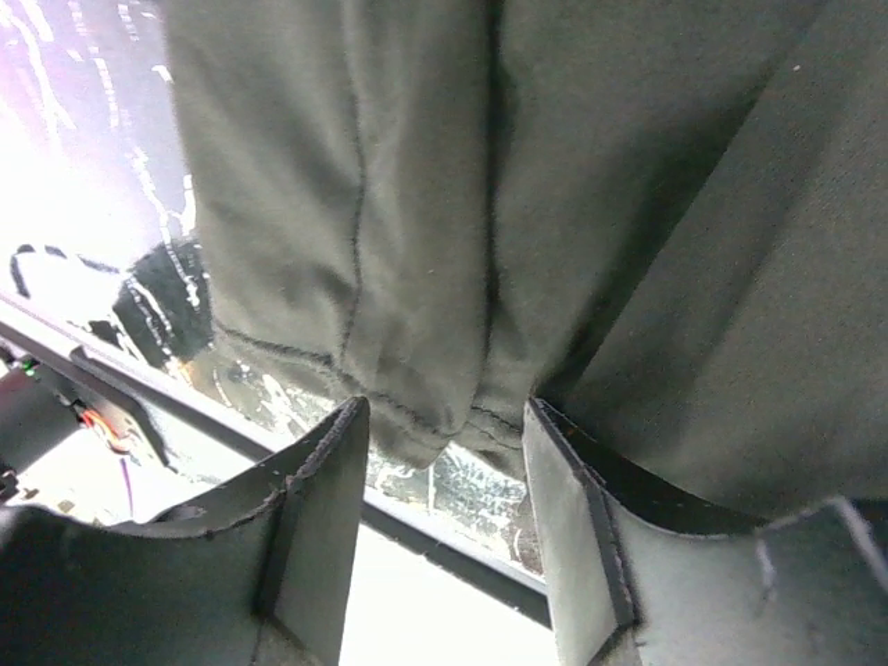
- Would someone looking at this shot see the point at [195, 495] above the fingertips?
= no
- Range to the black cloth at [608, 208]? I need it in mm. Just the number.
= 106
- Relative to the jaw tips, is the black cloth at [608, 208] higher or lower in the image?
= higher
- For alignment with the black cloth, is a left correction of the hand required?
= no
